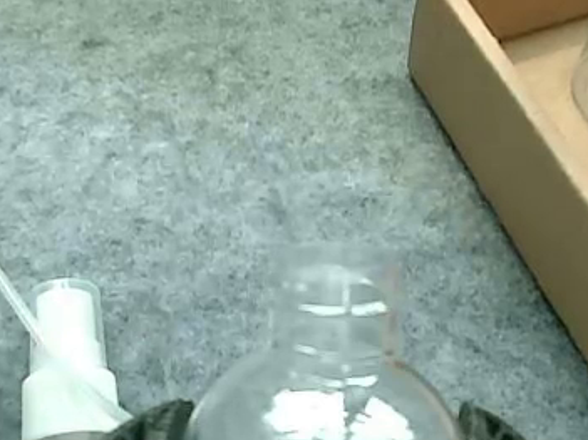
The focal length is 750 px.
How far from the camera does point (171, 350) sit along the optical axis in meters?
0.196

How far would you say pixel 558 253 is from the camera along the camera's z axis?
193mm

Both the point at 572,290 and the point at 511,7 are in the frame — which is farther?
the point at 511,7

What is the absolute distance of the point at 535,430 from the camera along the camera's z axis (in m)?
0.188

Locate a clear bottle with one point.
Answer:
(317, 412)

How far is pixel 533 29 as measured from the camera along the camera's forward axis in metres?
0.255

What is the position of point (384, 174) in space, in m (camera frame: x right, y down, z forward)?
(0.027, -0.013, 0.228)

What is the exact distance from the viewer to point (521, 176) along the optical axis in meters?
0.199

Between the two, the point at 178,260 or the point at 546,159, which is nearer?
the point at 546,159

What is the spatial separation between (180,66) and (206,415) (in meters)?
0.158

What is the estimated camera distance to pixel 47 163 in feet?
0.742

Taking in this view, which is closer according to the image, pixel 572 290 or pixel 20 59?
pixel 572 290

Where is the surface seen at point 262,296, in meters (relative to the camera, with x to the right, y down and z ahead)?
(-0.009, 0.021, 0.205)

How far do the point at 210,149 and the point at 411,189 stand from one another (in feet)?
0.202

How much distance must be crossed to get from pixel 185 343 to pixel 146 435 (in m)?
0.086

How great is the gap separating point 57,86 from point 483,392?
0.159 m

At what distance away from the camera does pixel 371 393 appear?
10.8 centimetres

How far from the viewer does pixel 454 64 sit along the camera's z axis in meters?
0.215
